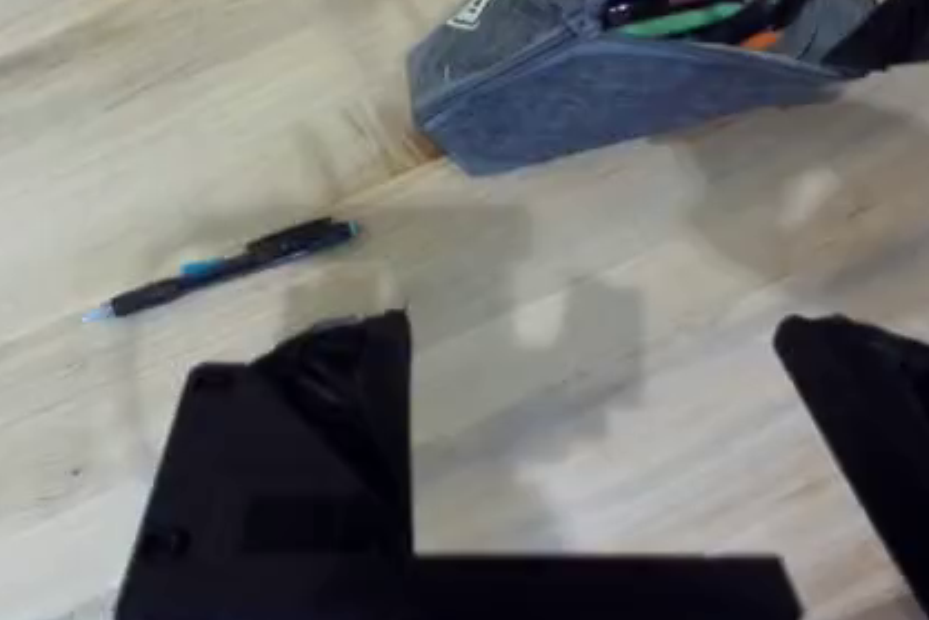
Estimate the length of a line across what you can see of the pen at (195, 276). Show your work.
Actual size ≈ 14.4 cm
Opposite edges: (90, 312), (353, 224)
Apparent size = √((353 − 90)² + (312 − 224)²) = 277 px
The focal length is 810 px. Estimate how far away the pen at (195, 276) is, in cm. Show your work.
Distance from the camera = focal length × actual size ÷ apparent size = 810 × 14.4 ÷ 277 = 42.1 cm
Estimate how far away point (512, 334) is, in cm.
43.7
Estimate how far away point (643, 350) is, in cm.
44.3
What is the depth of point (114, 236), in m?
0.42
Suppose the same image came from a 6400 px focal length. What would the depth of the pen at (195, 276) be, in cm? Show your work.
Distance from the camera = focal length × actual size ÷ apparent size = 6400 × 14.4 ÷ 277 = 332.7 cm
